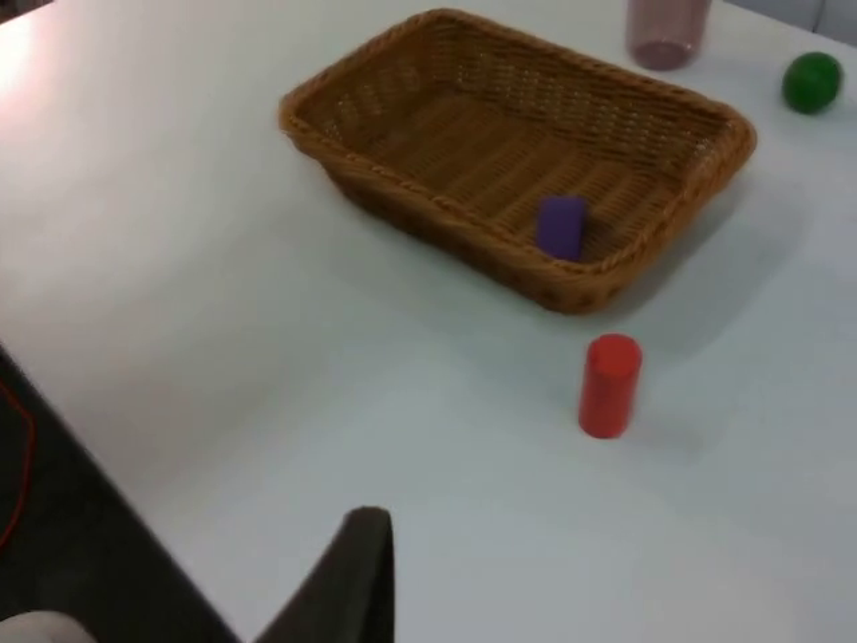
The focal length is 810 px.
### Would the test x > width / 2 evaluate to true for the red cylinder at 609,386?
Yes

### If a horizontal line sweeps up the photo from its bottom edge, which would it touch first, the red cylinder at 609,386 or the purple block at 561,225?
The red cylinder

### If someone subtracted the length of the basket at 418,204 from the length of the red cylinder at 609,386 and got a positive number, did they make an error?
Yes

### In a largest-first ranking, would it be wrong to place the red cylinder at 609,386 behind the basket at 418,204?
No

